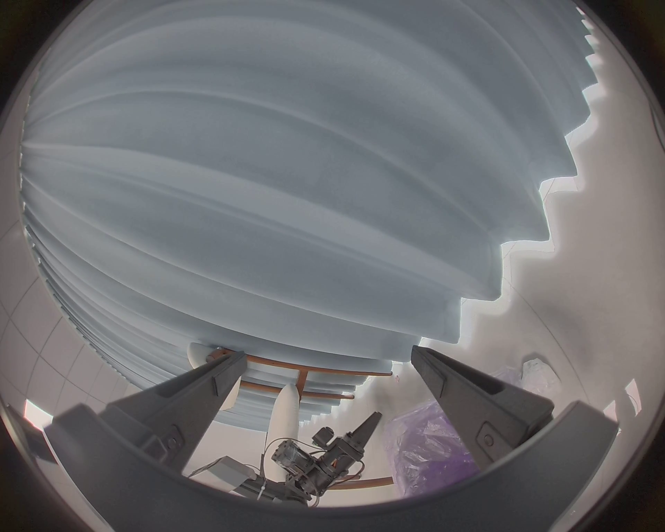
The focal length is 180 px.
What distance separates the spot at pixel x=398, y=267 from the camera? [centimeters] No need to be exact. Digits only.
40
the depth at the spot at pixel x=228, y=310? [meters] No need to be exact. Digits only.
0.42
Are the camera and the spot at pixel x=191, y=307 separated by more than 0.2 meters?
Yes
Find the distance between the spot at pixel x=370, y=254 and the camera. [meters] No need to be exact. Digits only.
0.34
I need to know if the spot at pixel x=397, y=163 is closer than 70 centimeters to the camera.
Yes
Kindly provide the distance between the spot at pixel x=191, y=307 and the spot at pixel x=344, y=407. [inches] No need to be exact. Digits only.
38
